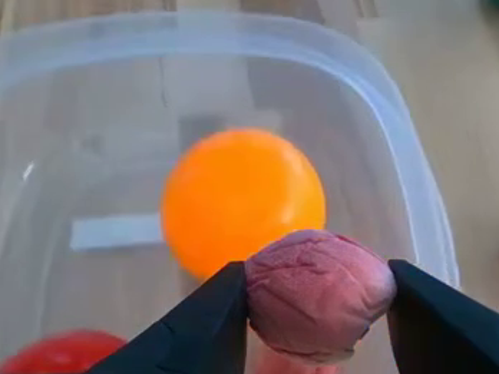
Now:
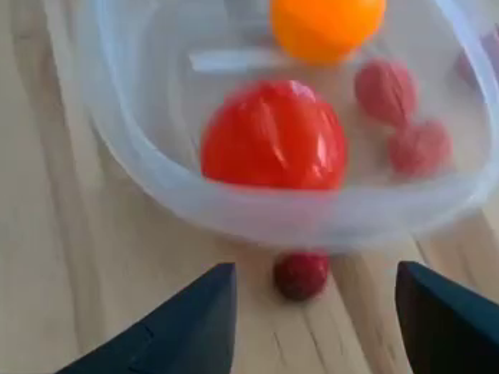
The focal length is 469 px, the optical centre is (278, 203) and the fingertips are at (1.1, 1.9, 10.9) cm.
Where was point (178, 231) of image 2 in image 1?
out of view
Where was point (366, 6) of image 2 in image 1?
[281, 227]
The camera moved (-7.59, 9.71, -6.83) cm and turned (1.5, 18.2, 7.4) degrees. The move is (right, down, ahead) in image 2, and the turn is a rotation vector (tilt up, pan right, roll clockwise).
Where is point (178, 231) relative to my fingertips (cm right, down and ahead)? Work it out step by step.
Same point in image 1: out of view, so can't triangulate
Depth: about 18.8 cm
Right of the camera = (x - centre x) * depth / focal length = (178 - 278) * 18.8 / 469 = -4.0 cm
Down from the camera = (y - centre y) * depth / focal length = (231 - 203) * 18.8 / 469 = 1.1 cm
Offset = (right, down, depth) - fingertips = (-4.0, 1.1, 18.8) - (1.1, 1.9, 10.9) = (-5.1, -0.8, 7.9) cm
Between the fingers? no
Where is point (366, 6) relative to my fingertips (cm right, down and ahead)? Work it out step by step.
Same point in image 1: (281, 227)
Lens distortion: small
With the camera's turn undone = (281, 227) rotated by (-1.5, -18.2, -7.4) degrees = (132, 250)
Disparity in y = 250 - 6 = 244 px
Pixels from centre = 250 - 203 = 47 px
Depth = (focal length * move down - pixels from centre * move ahead) / disparity = (469 * 9.71 - 47 * (-6.83)) / 244 = (4553.99 - (-321.01)) / 244 = 4875 / 244 = 20.0 cm
Right of the camera = (x - centre x) * depth / focal length = (366 - 278) * 20.0 / 469 = 3.8 cm
Down from the camera = (y - centre y) * depth / focal length = (6 - 203) * 20.0 / 469 = -8.4 cm
Offset = (right, down, depth) - fingertips = (3.8, -8.4, 20.0) - (1.1, 1.9, 10.9) = (2.7, -10.3, 9.1) cm
Between the fingers? no
